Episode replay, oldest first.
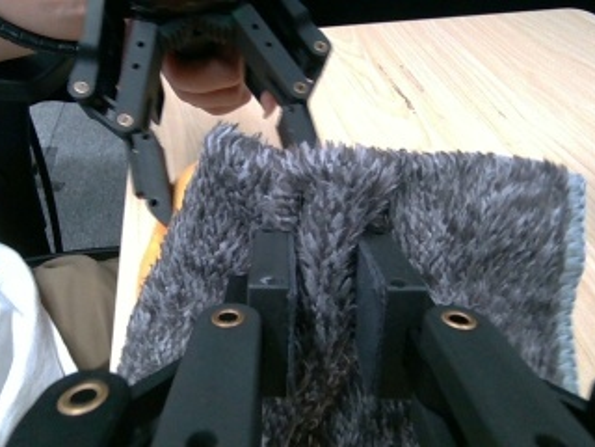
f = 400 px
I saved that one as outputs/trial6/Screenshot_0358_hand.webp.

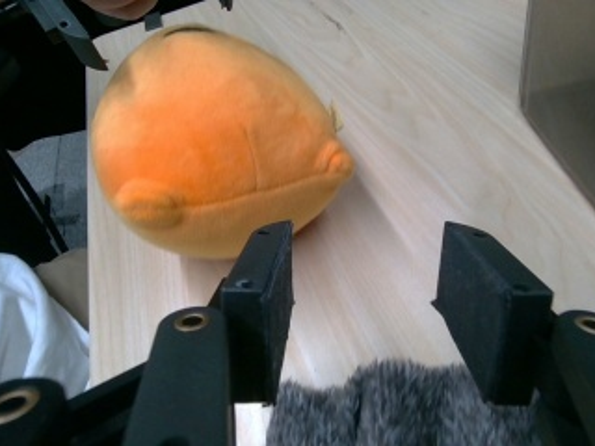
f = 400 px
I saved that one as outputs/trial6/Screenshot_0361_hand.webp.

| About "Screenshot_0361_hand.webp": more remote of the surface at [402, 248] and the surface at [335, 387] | The surface at [402, 248] |
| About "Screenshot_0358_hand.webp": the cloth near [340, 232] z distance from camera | 8.8 centimetres |
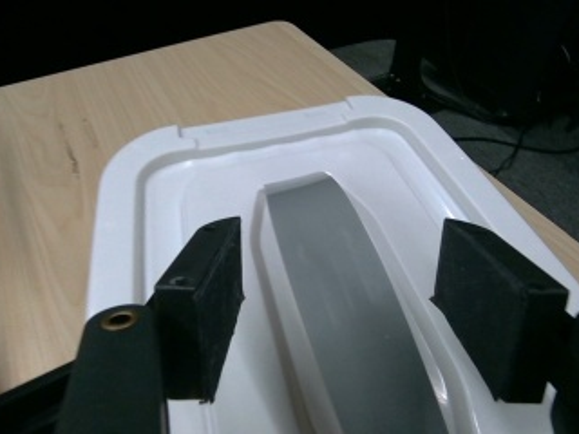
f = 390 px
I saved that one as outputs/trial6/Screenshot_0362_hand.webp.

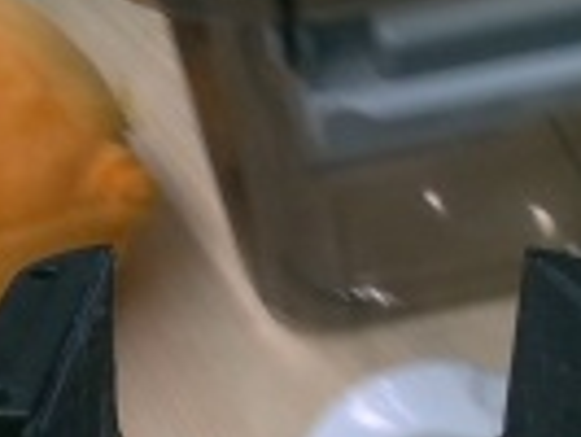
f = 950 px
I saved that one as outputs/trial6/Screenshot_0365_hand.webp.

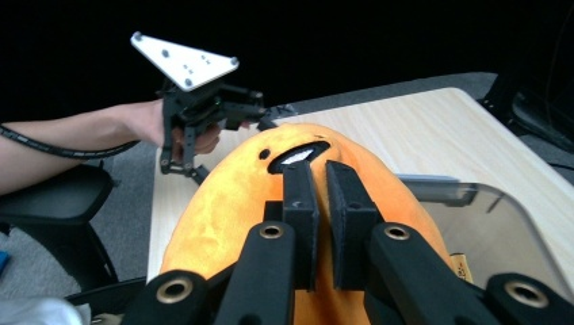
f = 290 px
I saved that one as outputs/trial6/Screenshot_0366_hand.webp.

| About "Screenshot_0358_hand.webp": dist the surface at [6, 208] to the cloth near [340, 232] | 50.4 centimetres |
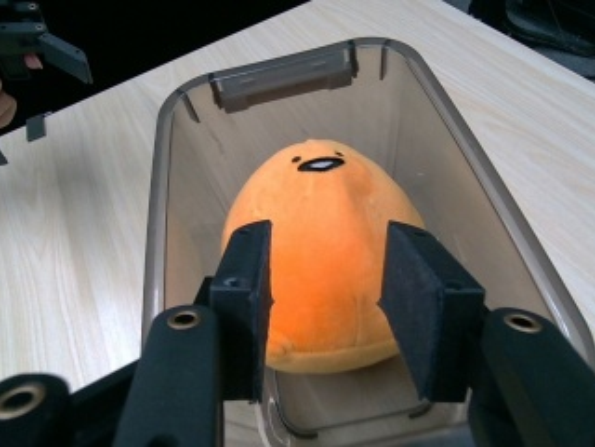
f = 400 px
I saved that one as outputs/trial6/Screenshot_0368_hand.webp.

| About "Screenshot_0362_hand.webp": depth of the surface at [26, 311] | 28.3 centimetres |
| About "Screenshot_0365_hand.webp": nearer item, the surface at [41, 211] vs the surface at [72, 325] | The surface at [72, 325] |
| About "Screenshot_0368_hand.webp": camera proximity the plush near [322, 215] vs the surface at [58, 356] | The plush near [322, 215] |
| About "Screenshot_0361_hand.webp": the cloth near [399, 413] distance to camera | 15.4 centimetres |
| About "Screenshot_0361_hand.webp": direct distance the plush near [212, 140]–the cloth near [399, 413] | 13.6 centimetres |
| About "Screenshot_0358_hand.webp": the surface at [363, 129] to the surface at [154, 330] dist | 31.1 centimetres |
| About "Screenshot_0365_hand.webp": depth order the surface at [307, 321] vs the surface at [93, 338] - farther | The surface at [307, 321] |
